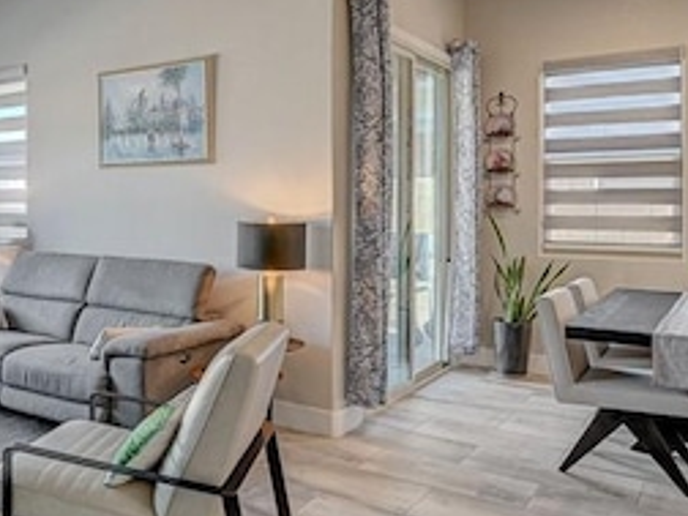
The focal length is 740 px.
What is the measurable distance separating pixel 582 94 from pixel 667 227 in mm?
1123

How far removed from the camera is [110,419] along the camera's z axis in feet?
12.5

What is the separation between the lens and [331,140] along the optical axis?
14.3 ft

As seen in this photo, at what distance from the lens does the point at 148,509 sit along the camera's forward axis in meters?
2.32

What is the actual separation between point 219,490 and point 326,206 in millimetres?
2431

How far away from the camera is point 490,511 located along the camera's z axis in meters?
3.61

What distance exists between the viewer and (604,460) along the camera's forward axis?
14.5 feet

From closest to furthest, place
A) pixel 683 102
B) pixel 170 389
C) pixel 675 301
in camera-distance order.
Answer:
pixel 170 389 < pixel 675 301 < pixel 683 102

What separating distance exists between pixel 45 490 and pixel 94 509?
0.19 m

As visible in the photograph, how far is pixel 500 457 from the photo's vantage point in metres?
4.33

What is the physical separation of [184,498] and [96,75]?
3.73 m

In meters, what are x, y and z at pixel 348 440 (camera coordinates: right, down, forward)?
(-0.03, 1.02, 4.43)

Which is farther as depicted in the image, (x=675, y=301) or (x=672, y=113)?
(x=672, y=113)

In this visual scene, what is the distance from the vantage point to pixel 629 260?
241 inches

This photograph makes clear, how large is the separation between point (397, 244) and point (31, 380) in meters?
2.63

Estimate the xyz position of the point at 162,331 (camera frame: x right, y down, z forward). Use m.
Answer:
(-1.02, 0.41, 4.01)

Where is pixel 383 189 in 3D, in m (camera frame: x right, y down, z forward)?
(0.18, -0.42, 4.61)

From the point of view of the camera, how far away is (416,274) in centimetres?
578

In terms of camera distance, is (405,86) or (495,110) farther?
(495,110)

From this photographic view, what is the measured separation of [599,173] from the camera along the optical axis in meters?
6.15

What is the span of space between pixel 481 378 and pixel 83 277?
3.09 meters

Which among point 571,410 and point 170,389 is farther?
point 571,410

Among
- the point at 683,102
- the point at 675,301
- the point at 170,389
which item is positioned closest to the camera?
the point at 170,389
